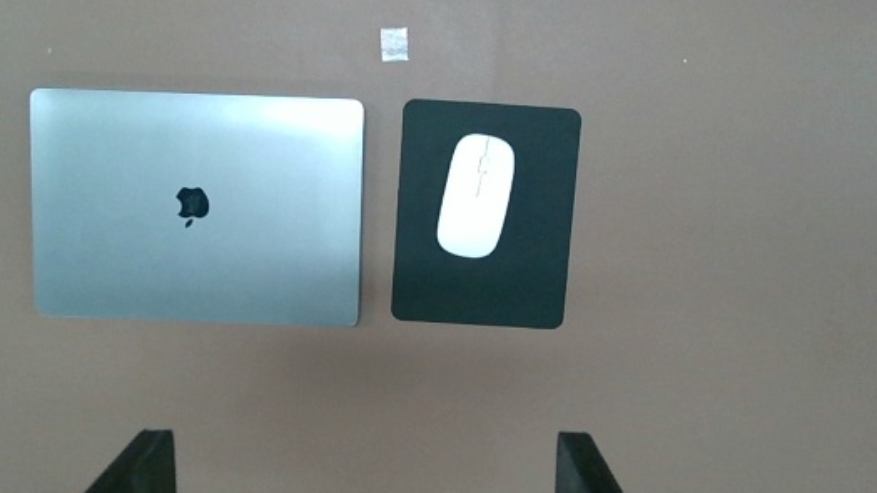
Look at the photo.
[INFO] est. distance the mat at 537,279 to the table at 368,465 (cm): 25
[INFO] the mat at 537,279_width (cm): 16
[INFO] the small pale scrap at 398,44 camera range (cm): 59
